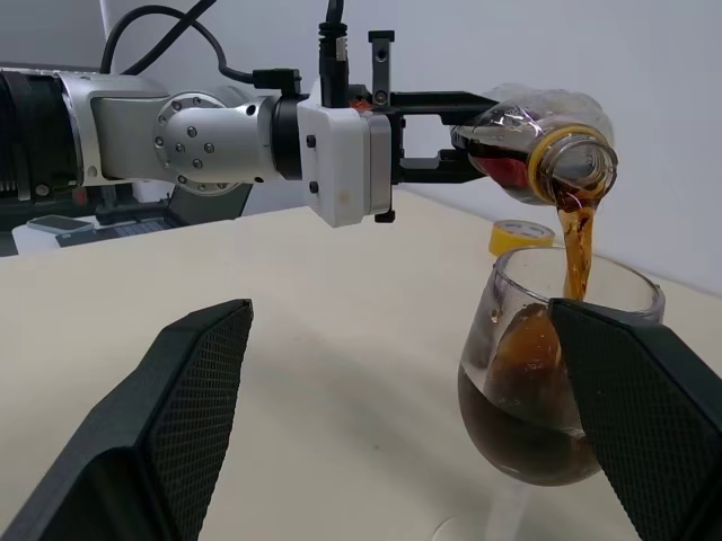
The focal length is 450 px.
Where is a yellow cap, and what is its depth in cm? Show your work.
Pixel: (510, 233)
Edges: (489, 239), (549, 228)
Size in pixels = √((549 - 489)² + (239 - 228)²) = 61 px
Physical size ≈ 8.5 cm
Depth = focal length × physical size / size in pixels = 450 × 8.5 / 61 = 62.7 cm
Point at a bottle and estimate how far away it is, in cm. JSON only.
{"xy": [539, 141], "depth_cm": 16.2}
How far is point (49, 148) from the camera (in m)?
0.216
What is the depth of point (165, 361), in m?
0.068
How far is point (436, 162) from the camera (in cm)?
23.9
